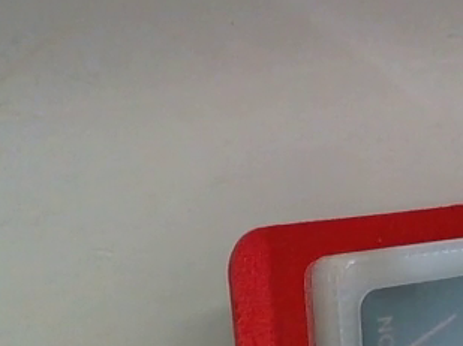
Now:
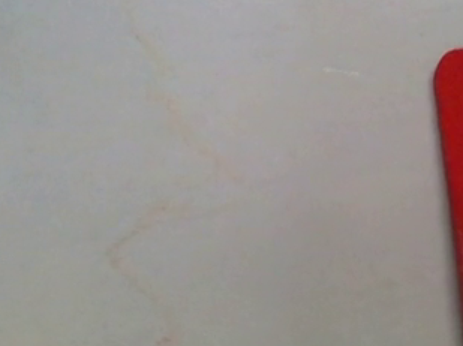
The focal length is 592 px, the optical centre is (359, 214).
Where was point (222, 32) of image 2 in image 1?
out of view
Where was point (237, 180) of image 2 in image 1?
out of view
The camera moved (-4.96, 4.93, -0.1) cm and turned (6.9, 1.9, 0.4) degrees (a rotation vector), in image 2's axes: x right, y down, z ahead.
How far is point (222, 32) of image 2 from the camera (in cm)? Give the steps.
Same point in image 1: out of view, so can't triangulate
Estimated depth ≈ 11.1 cm
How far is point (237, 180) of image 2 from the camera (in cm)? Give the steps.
Same point in image 1: out of view, so can't triangulate
Estimated depth ≈ 10.9 cm
